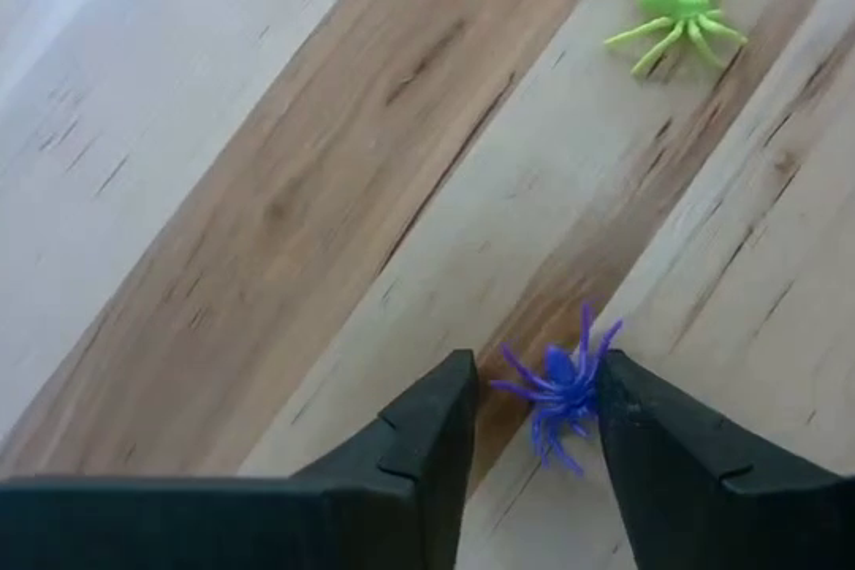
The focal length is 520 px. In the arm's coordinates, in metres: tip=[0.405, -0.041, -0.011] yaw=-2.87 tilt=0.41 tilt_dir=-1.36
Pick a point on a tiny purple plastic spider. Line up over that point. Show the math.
Tiny purple plastic spider: at (558, 388)
Spot straight below the gripper: (541, 378)
Offset right in the picture ≈ 0.003 m
Offset up in the picture ≈ -0.003 m
Picture right, in the arm's axes = (cos(yaw), sin(yaw)) = (cos(-2.87), sin(-2.87)) = (-0.963, -0.268)
Picture up, in the arm's axes = (-sin(yaw), cos(yaw)) = (0.268, -0.963)
Move = offset right × picture right + offset up × picture up = 0.003 × (-0.963, -0.268) + (-0.003) × (0.268, -0.963) = (-0.004, 0.002) m
New position = tip + move = (0.405, -0.041) + (-0.004, 0.002) = (0.401, -0.039) m
Distance to move = √((-0.004)² + 0.002²) = 0.004 m
Lined up before moving (within 0.02 m)? 0.004 < 0.02, so yes
